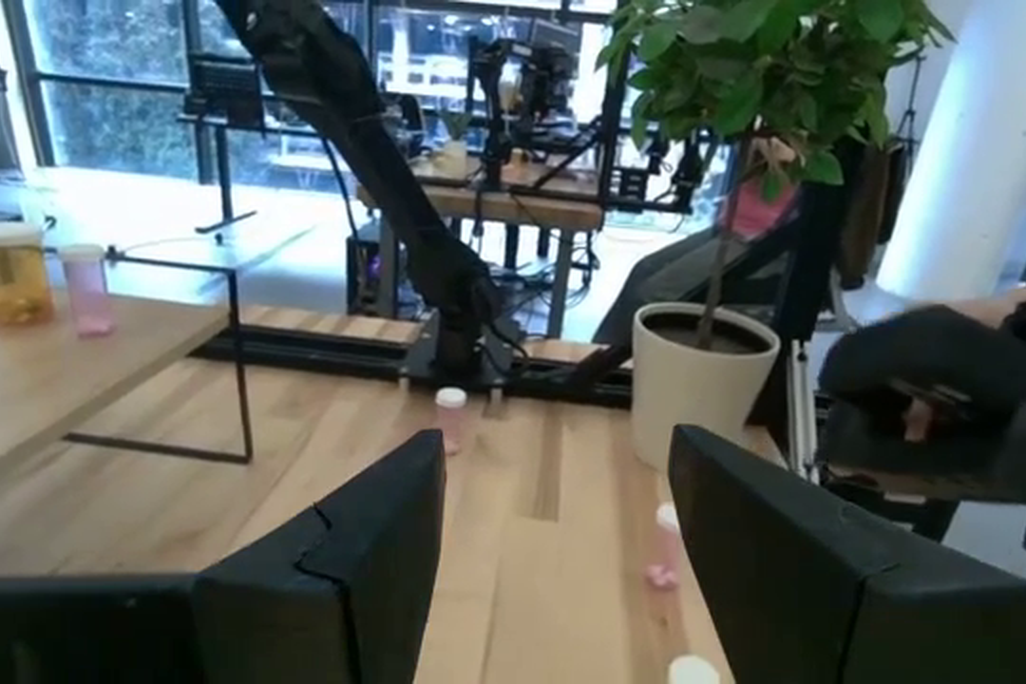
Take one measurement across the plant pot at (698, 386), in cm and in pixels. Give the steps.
Actual size ≈ 11.2 cm
Edges: (634, 386), (759, 389)
Apparent size = √((759 − 634)² + (389 − 386)²) = 125 px
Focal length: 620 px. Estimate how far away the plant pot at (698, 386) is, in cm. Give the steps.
Depth = focal length × actual size / apparent size = 620 × 11.2 / 125 = 55.6 cm
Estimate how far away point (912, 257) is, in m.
3.75
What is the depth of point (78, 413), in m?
0.34
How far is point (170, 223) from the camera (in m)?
3.76
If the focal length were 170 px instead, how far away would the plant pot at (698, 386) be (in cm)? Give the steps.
Depth = focal length × actual size / apparent size = 170 × 11.2 / 125 = 15.2 cm
